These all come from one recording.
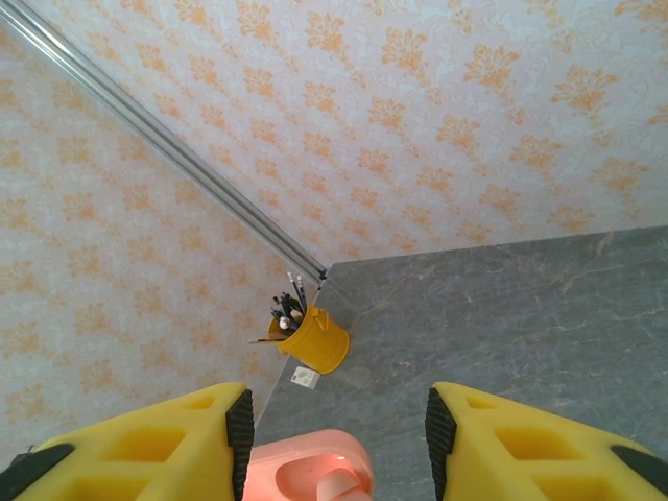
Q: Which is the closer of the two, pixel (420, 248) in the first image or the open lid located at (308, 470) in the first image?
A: open lid located at (308, 470) in the first image
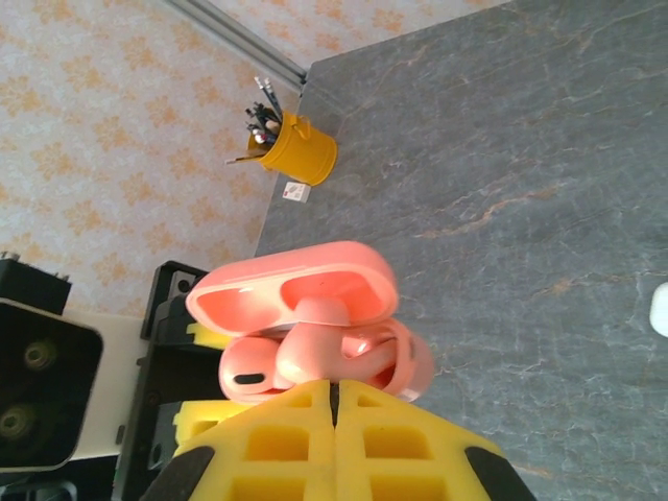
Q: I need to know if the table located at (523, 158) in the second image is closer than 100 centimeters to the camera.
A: yes
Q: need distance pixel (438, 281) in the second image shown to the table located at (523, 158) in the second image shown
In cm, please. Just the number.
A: 16.7
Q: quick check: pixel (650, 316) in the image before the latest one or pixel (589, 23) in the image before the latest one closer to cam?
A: pixel (589, 23) in the image before the latest one
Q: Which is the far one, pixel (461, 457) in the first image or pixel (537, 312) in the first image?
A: pixel (537, 312) in the first image
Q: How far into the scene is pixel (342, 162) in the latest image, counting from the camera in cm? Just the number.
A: 66.5
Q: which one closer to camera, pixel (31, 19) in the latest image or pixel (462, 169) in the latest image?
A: pixel (462, 169) in the latest image
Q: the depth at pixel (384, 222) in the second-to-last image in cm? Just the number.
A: 73.4
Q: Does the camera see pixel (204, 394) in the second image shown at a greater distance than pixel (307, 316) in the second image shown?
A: yes
